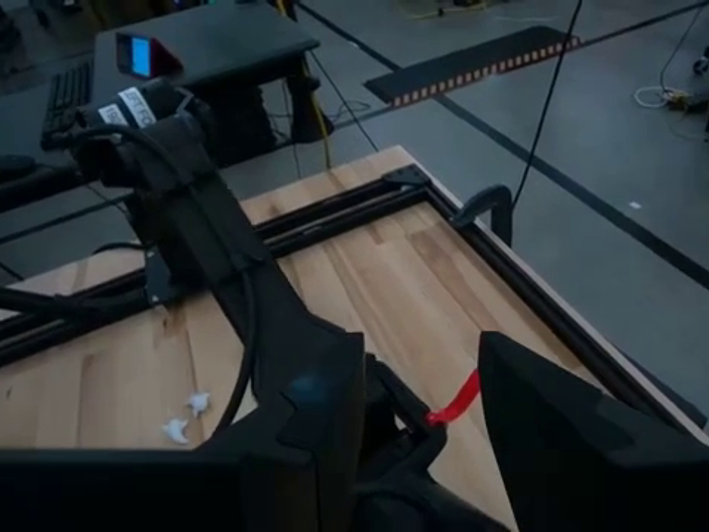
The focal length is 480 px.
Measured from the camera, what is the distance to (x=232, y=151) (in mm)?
2662

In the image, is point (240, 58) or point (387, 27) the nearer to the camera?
point (240, 58)

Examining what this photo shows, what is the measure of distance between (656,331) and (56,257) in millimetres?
2631

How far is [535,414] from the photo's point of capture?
0.074m

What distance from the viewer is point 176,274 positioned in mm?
675

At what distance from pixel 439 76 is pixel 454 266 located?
2.924 m

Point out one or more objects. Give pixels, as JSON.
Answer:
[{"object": "red strip", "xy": [460, 401]}]

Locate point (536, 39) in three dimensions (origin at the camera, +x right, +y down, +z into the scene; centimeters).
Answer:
(133.2, -165.4, 343.2)

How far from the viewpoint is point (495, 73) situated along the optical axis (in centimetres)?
312.9

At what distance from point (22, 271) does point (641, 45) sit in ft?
12.688

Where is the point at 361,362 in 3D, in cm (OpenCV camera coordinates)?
(0.1, 1.8, 9.0)

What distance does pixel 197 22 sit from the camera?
122.0 cm

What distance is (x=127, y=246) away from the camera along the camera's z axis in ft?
2.629

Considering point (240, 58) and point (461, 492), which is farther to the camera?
point (240, 58)

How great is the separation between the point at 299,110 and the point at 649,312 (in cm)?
198.6

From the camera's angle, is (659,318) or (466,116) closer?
(659,318)

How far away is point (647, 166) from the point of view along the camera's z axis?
2.100m

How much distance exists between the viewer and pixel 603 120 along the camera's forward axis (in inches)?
96.68
